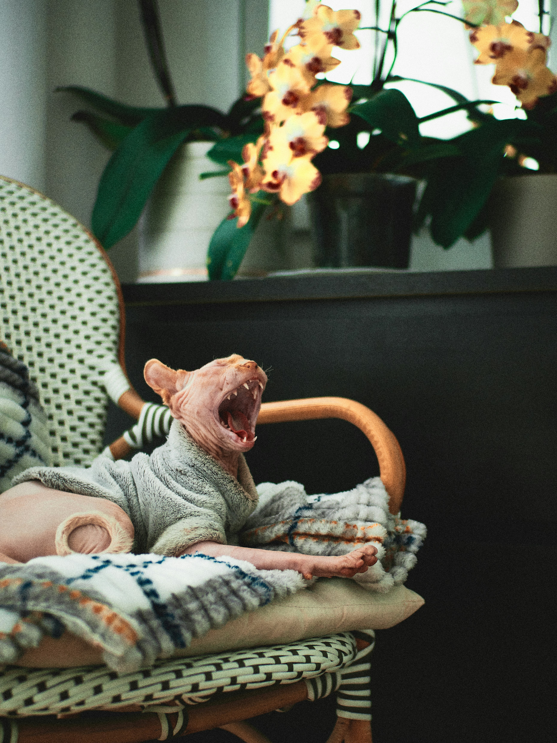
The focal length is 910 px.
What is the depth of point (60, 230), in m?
1.148
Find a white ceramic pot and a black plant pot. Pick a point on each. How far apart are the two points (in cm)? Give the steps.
White ceramic pot: pixel (182, 218), depth ≈ 130.2 cm
Black plant pot: pixel (362, 220), depth ≈ 121.0 cm
Offset across the image ≈ 25.1 cm
Depth offset = 130.2 - 121.0 = 9.2 cm
Distance = √(offset across the image² + depth offset²) = √(25.1² + 9.2²) = 26.7 cm
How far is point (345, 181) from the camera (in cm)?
119.8
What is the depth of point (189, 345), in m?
1.195
